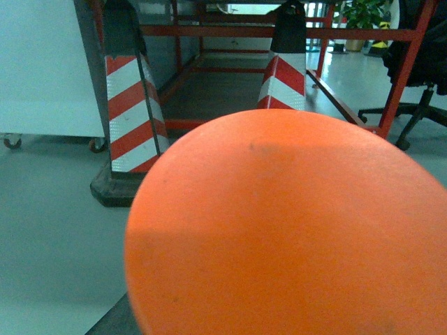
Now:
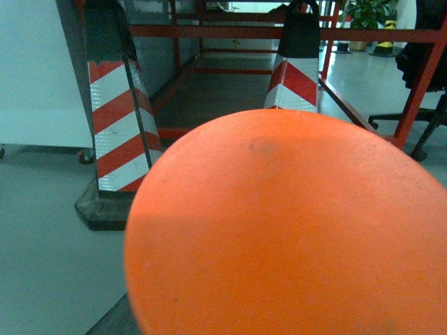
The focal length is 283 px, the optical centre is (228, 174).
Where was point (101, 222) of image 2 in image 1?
[114, 199]
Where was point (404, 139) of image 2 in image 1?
[387, 129]
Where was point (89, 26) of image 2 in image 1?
[106, 25]
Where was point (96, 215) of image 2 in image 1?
[110, 192]
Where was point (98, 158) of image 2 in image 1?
[112, 142]
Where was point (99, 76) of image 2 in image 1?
[114, 69]
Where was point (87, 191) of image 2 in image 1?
[101, 173]
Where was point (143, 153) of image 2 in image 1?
[152, 138]
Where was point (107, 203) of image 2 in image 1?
[119, 183]
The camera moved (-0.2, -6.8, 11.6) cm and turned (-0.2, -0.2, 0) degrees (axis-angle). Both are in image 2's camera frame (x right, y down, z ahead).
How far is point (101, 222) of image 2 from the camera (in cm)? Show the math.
Same point in image 1: (114, 199)
Lens distortion: small
Without the rotation = (114, 199) rotated by (0.2, 0.2, 0) degrees = (115, 198)
Parallax in y = 198 − 222 = -24 px
Pixels from centre = 198 − 174 = 24 px
Depth = (focal length × move down − pixels from centre × move ahead) ÷ parallax = (283 × (-6.8) − 24 × 11.6) ÷ (-24) = (-1924.4 − 278.4) ÷ (-24) = -2202.8 ÷ (-24) = 91.8 cm
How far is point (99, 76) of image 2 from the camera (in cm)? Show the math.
Same point in image 1: (114, 69)
Lens distortion: small
Without the rotation = (114, 69) rotated by (0.2, 0.2, 0) degrees = (115, 68)
Parallax in x = 115 − 99 = 16 px
Pixels from centre = 115 − 228 = -113 px
Depth = (focal length × move right − pixels from centre × move ahead) ÷ parallax = (283 × (-0.2) − (-113) × 11.6) ÷ 16 = (-56.6 − (-1310.8)) ÷ 16 = 1254.2 ÷ 16 = 78.4 cm
